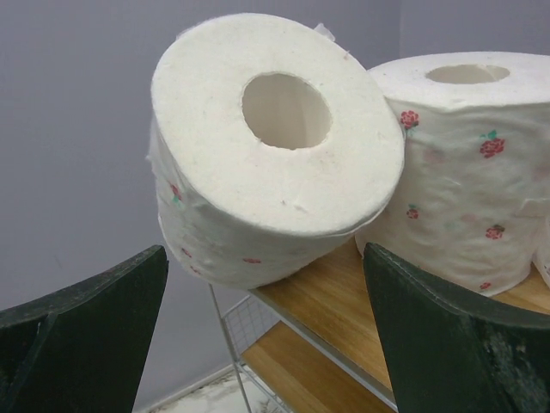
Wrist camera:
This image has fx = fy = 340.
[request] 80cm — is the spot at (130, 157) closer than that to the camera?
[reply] Yes
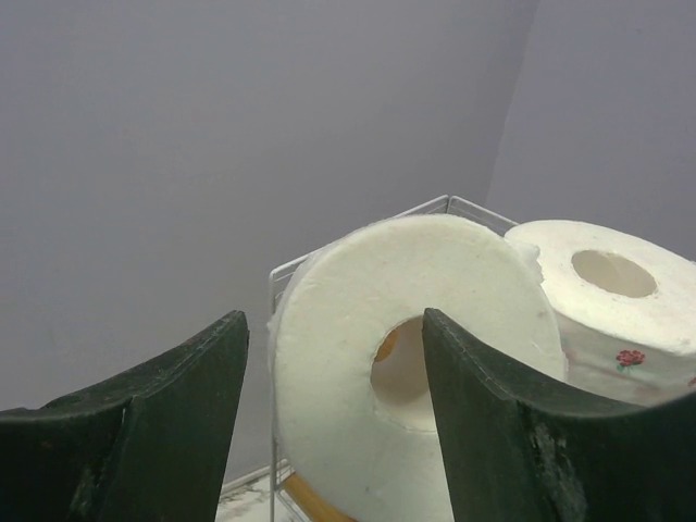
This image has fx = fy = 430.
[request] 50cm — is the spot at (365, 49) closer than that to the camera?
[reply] Yes
